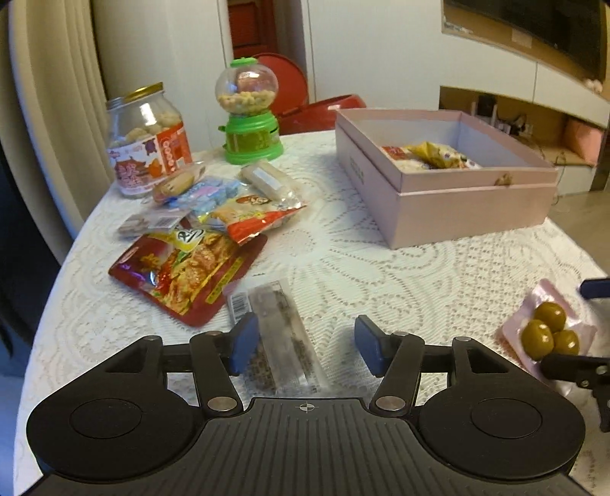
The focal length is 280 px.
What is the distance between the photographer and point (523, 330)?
0.148 metres

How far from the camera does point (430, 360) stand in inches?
3.51

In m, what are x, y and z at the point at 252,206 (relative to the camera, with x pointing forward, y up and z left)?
(0.246, 0.041, 0.047)

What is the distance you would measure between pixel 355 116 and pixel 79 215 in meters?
0.482

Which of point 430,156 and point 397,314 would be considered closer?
point 397,314

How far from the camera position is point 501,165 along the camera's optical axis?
0.936ft

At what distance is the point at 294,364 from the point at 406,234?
135 mm

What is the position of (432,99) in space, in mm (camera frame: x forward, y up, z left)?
(788, 518, -427)

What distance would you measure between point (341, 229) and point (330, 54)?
67.7cm

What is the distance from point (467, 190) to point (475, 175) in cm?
1.5

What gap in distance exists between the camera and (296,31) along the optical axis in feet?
2.157

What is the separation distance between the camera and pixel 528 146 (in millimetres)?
1135

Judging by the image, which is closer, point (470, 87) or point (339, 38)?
point (339, 38)

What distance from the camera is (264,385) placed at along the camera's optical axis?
0.472 feet

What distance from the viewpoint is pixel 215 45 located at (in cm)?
50.5

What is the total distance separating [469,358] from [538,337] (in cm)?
11.3

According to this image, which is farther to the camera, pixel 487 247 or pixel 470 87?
pixel 470 87

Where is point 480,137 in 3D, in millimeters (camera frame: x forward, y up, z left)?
(315, 158, -240)

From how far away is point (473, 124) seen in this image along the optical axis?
0.323 m

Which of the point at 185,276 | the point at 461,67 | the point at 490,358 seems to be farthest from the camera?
the point at 461,67

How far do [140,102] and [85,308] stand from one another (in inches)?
10.22

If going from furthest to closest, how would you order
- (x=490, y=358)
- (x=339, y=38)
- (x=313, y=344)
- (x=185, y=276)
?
(x=339, y=38), (x=185, y=276), (x=313, y=344), (x=490, y=358)

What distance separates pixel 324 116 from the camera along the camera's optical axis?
52.1 centimetres
